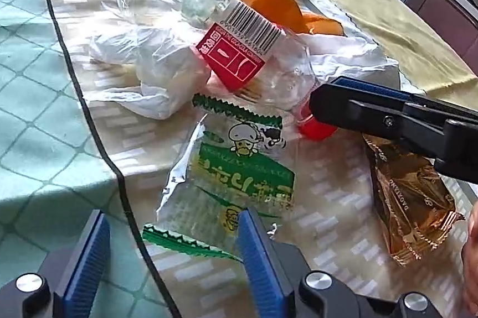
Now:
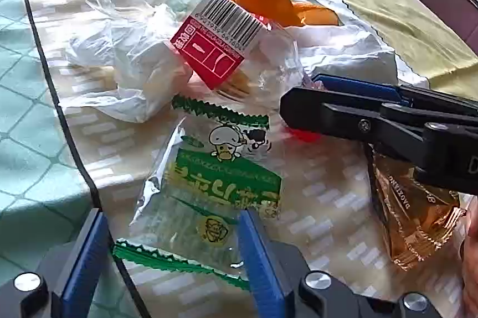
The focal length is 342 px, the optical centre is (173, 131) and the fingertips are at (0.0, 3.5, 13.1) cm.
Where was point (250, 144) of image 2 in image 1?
[266, 141]
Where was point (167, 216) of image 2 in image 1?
[189, 205]
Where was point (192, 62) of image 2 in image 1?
[215, 65]
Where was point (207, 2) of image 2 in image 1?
[231, 10]
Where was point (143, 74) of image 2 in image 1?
[167, 74]
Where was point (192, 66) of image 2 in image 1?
[214, 69]
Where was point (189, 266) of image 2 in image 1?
[211, 252]
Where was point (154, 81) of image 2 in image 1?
[176, 81]
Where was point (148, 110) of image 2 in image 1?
[170, 108]
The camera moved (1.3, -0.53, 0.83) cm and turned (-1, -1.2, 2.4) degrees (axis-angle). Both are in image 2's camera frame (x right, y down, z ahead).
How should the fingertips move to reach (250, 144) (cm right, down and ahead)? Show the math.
In image 1: (266, 141)
Lens distortion: small
With the camera's turn undone = (266, 141) rotated by (1, 1.2, -2.4) degrees = (274, 131)
Shift in x = 274 - 250 = 24 px
Pixels from centre = 274 - 173 = 101 px
Depth = (focal length * move right - pixels from centre * move ahead) / shift = (342 * 1.3 - 101 * 0.83) / 24 = (444.6 - 83.83) / 24 = 360.77 / 24 = 15.0 cm
Right of the camera = (x - centre x) * depth / focal length = (250 - 173) * 15.0 / 342 = 3.4 cm
Down from the camera = (y - centre y) * depth / focal length = (144 - 131) * 15.0 / 342 = 0.6 cm
Offset = (right, down, depth) - fingertips = (3.4, 0.6, 15.0) - (0.0, 3.5, 13.1) = (3.4, -2.9, 1.9) cm
Between the fingers? no
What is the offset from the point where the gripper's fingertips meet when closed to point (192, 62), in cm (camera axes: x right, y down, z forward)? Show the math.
In image 1: (215, 65)
Lens distortion: small
With the camera's turn undone = (215, 65) rotated by (1, 1.2, -2.4) degrees = (220, 57)
Shift in x = 220 - 192 = 28 px
Pixels from centre = 220 - 173 = 47 px
Depth = (focal length * move right - pixels from centre * move ahead) / shift = (342 * 1.3 - 47 * 0.83) / 28 = (444.6 - 39.01) / 28 = 405.59 / 28 = 14.5 cm
Right of the camera = (x - centre x) * depth / focal length = (192 - 173) * 14.5 / 342 = 0.8 cm
Down from the camera = (y - centre y) * depth / focal length = (62 - 131) * 14.5 / 342 = -2.9 cm
Offset = (right, down, depth) - fingertips = (0.8, -2.9, 14.5) - (0.0, 3.5, 13.1) = (0.8, -6.4, 1.4) cm
Between the fingers? no
